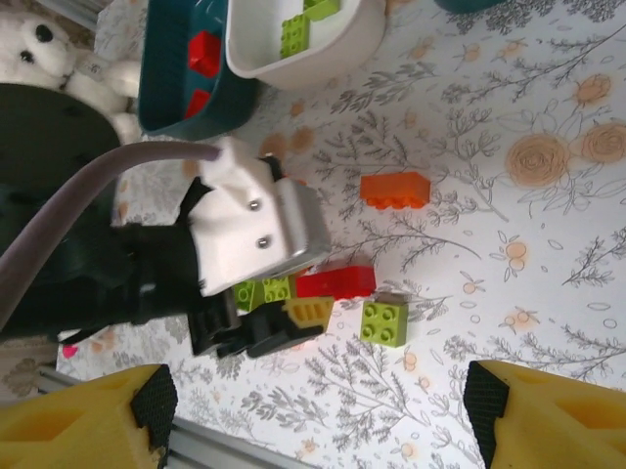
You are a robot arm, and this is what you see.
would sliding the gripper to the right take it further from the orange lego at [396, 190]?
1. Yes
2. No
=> 2
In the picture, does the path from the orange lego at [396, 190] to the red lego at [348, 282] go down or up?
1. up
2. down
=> 2
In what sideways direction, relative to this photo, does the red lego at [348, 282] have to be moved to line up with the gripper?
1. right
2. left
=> 2
